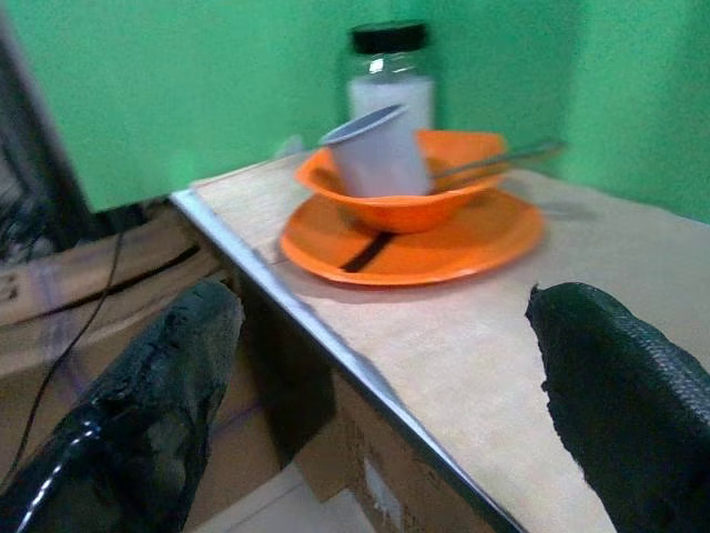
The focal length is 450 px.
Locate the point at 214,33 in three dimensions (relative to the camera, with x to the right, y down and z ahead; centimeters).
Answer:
(-16.1, -26.8, 51.3)

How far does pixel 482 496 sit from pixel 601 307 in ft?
0.491

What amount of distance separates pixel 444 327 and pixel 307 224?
0.170m

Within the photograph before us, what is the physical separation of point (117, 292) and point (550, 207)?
0.673 meters

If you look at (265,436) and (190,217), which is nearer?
(190,217)

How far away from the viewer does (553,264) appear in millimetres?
333

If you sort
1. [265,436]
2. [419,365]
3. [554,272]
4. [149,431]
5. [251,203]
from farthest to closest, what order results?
[265,436], [251,203], [554,272], [419,365], [149,431]

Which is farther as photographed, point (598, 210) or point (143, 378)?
point (598, 210)

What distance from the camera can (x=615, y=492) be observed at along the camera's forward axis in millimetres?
73

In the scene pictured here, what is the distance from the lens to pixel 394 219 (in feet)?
1.210

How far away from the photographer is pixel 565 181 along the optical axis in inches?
17.68

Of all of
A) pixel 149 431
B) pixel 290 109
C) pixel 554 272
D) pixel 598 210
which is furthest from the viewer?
pixel 290 109

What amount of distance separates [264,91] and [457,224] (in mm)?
328

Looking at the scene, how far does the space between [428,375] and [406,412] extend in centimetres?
2.8

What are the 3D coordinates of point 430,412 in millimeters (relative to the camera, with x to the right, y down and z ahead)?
(40, 77, 235)

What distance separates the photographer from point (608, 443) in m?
0.073

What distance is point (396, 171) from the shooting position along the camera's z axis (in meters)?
0.371

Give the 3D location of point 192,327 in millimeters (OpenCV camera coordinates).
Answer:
(-28, 11, 78)

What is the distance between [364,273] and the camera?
33.6 centimetres

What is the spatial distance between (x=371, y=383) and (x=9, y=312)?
2.323 feet

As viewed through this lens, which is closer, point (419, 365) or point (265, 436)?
point (419, 365)

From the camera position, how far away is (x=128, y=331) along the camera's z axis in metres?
0.629

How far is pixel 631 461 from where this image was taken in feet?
0.222
